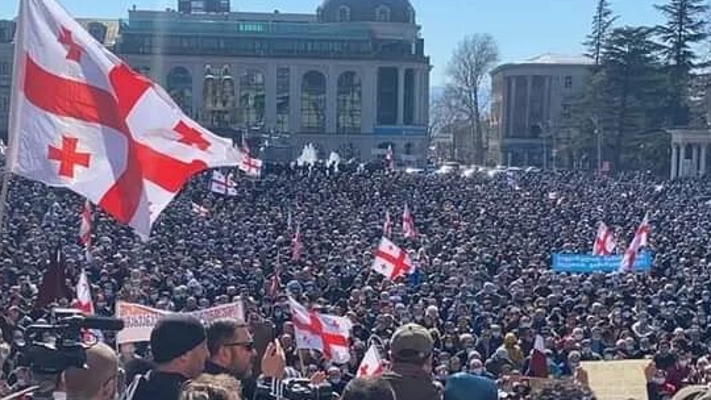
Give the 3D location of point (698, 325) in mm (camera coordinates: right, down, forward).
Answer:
(4116, 1510, 14658)

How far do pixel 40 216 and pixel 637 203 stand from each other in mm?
16947

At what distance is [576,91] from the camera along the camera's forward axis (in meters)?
76.9

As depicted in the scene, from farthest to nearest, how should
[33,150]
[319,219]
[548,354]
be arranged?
[319,219] → [548,354] → [33,150]

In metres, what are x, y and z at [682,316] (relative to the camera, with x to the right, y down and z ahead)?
(3.96, 1.41, 14.79)

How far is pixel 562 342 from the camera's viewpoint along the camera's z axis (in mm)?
12767

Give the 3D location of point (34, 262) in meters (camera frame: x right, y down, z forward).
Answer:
(-4.72, 0.92, 18.01)

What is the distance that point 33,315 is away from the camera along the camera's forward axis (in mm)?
11097

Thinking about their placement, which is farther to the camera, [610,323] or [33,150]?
[610,323]

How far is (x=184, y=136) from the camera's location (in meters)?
7.34

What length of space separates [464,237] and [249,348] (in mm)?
20691

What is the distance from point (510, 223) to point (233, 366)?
23.9m

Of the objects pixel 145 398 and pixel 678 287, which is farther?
pixel 678 287

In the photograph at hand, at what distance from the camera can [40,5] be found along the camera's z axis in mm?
6717

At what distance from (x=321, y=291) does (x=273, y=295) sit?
1252mm

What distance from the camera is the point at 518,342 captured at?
1250 centimetres

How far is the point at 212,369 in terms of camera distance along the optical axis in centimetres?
500

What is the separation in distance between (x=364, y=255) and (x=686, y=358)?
9.67 m

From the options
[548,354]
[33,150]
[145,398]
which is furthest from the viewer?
[548,354]

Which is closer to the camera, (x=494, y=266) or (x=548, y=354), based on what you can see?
(x=548, y=354)

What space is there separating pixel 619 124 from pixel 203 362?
61.2m

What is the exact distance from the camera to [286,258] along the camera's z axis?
20.5 m

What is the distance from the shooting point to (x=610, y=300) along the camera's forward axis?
52.6ft
